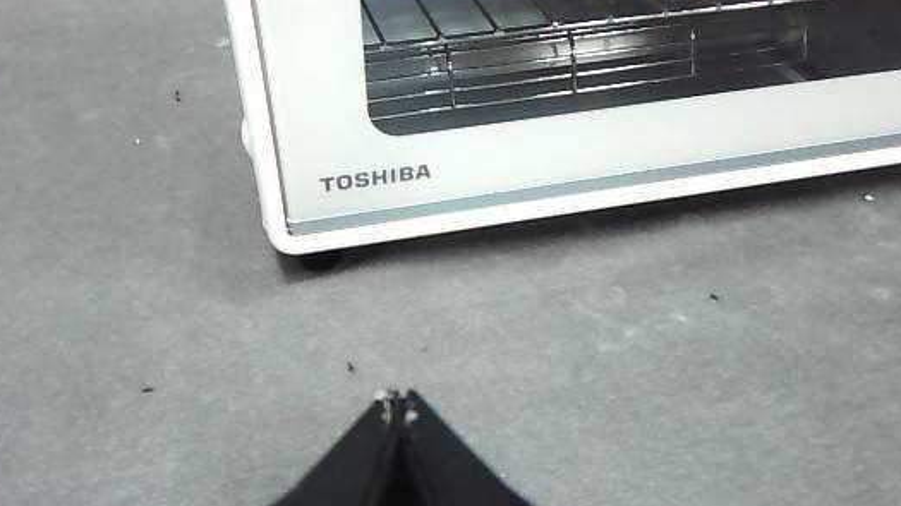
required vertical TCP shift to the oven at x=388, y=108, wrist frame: Up by 26 mm
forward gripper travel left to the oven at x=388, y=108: 164 mm
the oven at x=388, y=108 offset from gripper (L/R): Left by 5 mm
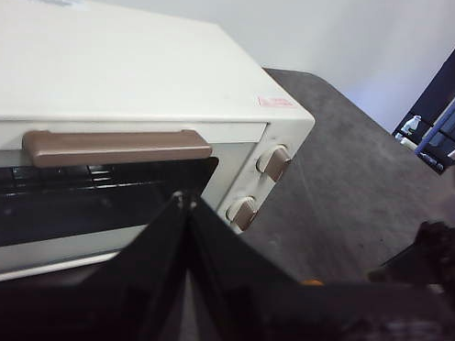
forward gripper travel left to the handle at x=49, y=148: 123 mm
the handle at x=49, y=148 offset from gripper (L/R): Left by 83 mm
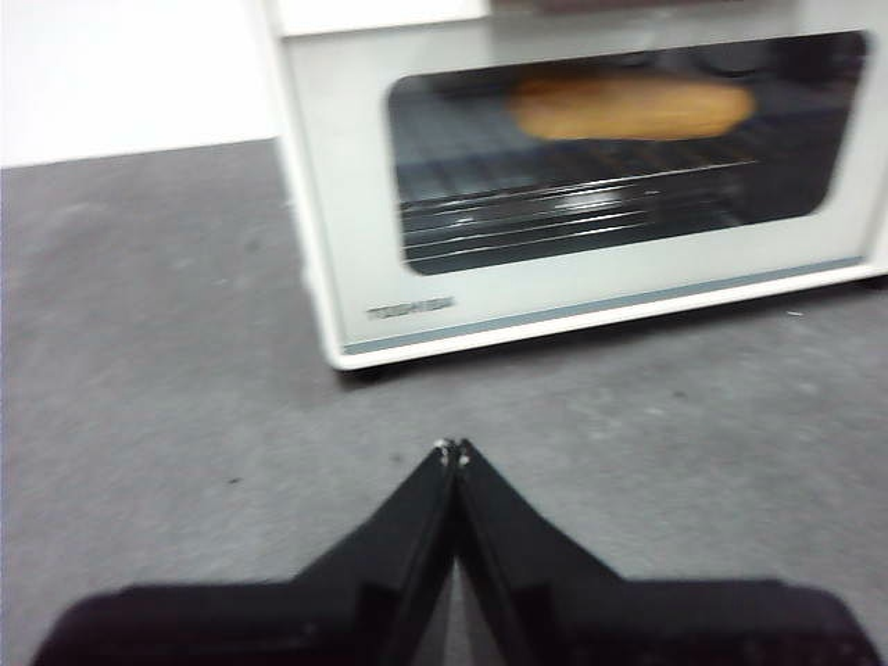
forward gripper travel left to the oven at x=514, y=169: 171 mm
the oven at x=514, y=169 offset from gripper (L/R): Right by 24 mm
